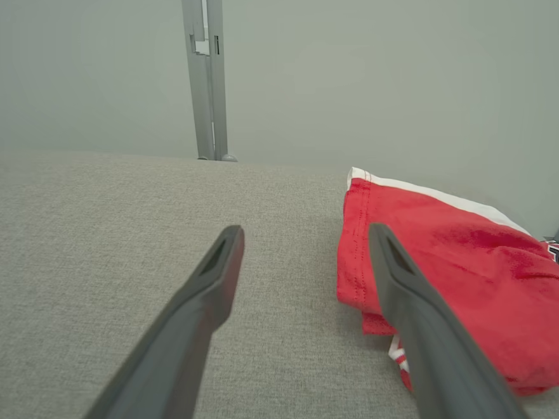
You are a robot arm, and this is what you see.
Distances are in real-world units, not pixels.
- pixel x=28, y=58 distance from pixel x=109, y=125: 18.6 cm
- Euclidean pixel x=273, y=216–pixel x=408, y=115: 46.9 cm
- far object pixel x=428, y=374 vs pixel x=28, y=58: pixel x=28, y=58
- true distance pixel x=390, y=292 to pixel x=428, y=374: 2.5 cm
